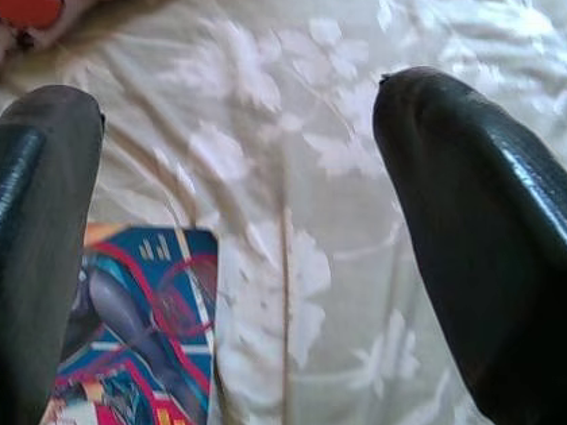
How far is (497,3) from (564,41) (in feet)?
0.223

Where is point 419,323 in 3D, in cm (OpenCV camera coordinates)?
(8.7, 7.2, 36.8)

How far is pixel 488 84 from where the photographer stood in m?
0.459

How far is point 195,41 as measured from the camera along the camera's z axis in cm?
43.3

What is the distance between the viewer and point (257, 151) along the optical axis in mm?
401

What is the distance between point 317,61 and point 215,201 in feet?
0.508

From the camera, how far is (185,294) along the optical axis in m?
0.340

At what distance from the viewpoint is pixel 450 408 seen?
0.351 m

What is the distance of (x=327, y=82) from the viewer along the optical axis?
17.14 inches

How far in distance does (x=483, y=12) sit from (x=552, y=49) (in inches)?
2.66

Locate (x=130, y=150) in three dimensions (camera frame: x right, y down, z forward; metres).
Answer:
(-0.113, -0.045, 0.385)

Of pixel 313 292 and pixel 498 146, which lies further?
pixel 313 292

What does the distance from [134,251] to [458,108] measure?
298 millimetres

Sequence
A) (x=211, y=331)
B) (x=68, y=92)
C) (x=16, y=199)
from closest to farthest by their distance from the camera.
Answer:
1. (x=16, y=199)
2. (x=68, y=92)
3. (x=211, y=331)

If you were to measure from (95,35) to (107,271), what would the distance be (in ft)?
0.671

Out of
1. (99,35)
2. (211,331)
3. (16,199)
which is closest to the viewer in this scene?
(16,199)

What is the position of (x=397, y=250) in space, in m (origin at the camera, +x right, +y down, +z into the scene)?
(0.078, 0.026, 0.385)

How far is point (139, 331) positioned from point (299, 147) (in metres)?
0.175

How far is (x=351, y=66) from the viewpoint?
0.446 meters

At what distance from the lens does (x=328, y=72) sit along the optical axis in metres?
0.440

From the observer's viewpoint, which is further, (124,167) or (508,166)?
(124,167)

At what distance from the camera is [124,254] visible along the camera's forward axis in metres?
0.343

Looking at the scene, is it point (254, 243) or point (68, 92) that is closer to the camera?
point (68, 92)
